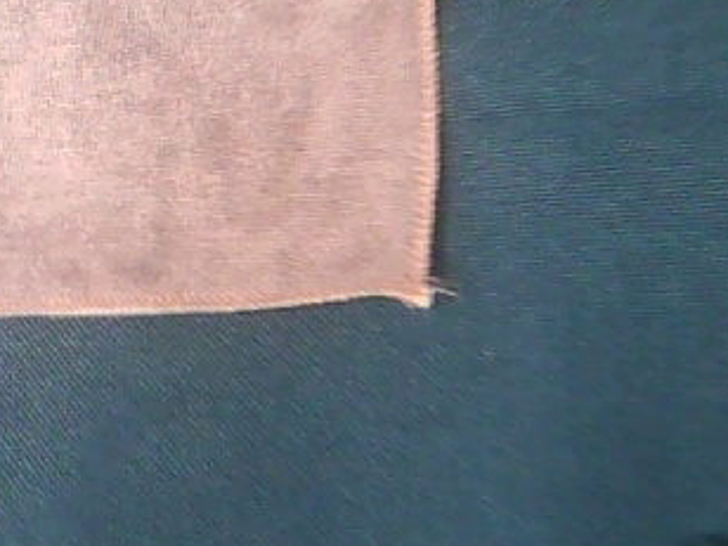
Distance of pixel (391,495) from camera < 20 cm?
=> no
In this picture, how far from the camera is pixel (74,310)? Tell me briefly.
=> It's 33.0 cm away.
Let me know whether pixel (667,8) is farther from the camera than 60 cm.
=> no
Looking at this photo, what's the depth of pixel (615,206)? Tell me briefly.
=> Looks like 30.3 cm.
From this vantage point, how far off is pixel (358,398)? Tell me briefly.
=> Depth: 30.9 cm.
